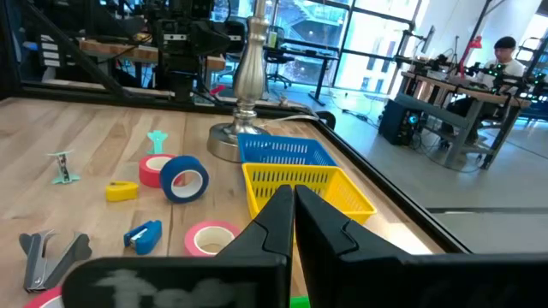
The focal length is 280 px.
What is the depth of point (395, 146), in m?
3.510
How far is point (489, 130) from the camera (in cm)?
339.9
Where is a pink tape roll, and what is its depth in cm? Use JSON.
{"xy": [214, 232], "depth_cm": 31.1}
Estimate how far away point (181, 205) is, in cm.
37.3
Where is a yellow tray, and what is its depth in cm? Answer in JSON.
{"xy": [324, 179], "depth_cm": 42.7}
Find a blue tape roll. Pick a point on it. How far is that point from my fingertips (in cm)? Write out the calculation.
Where the fingertips would meet: pixel (299, 201), depth ≈ 10.9 cm
Blue tape roll: pixel (185, 165), depth ≈ 35.8 cm
Forward = object depth - fingertip depth = 35.8 - 10.9 = 24.9 cm
Right of the fingertips ≈ -12.2 cm
Down from the fingertips ≈ -0.3 cm
Straight-line distance = √(forward² + right² + down²) = √(24.9² + (-12.2)² + (-0.3)²) = 27.7 cm
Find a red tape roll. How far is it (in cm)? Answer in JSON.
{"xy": [151, 163], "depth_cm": 41.9}
